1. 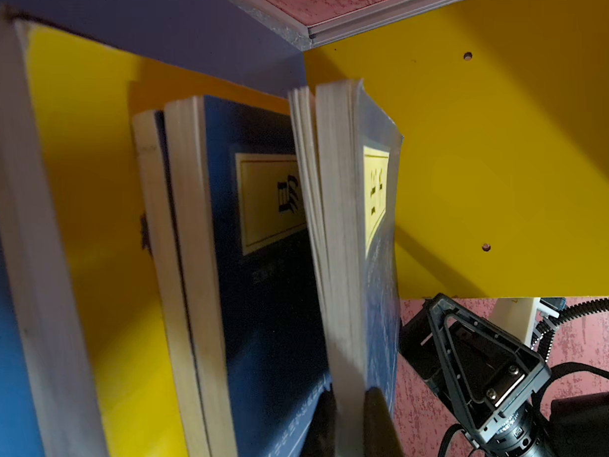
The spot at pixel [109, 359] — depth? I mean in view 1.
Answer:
95 mm
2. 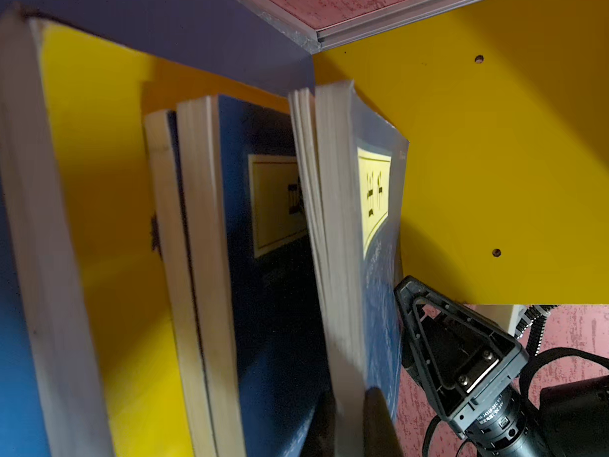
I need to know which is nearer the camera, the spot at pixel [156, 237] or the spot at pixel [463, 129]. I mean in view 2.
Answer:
the spot at pixel [156, 237]
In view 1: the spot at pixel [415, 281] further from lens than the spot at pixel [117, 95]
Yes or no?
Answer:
yes
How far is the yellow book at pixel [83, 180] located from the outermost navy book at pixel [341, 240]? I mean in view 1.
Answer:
65 mm
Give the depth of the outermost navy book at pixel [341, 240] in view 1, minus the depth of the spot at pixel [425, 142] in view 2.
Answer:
-159 mm
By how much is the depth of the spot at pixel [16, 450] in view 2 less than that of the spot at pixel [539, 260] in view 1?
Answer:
111 mm
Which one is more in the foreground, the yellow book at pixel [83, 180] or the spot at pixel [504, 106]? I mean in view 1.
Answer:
the yellow book at pixel [83, 180]
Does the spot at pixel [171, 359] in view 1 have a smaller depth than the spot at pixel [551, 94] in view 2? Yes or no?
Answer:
yes
